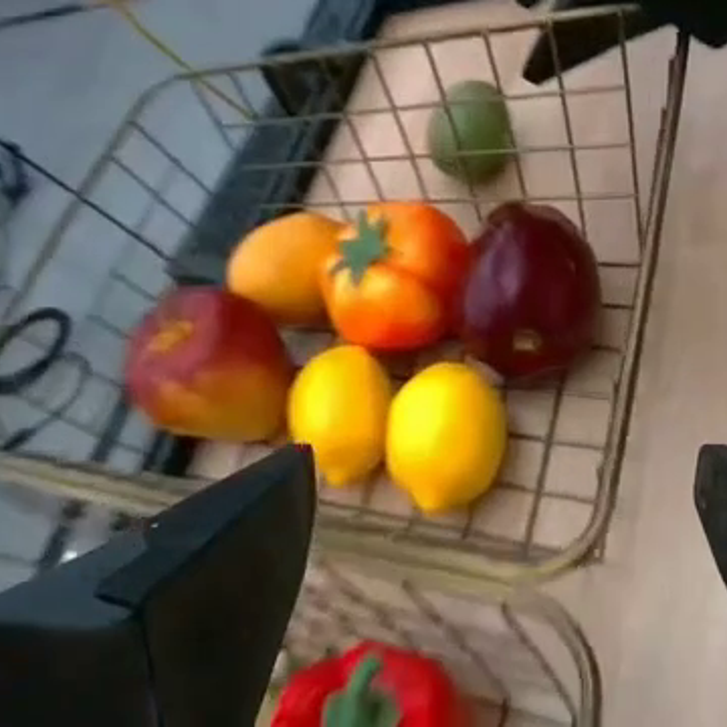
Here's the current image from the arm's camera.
Wider than 2cm? I mean the dark red apple @ (532, 295). Format: JSON
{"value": true}
Can you estimate how wide the lemon @ (445, 437) actually is in centimetres? Format: JSON
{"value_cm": 5.2}
At what distance from the camera does the dark red apple @ (532, 295) appear in centimetres? Format: JSON
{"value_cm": 28.0}
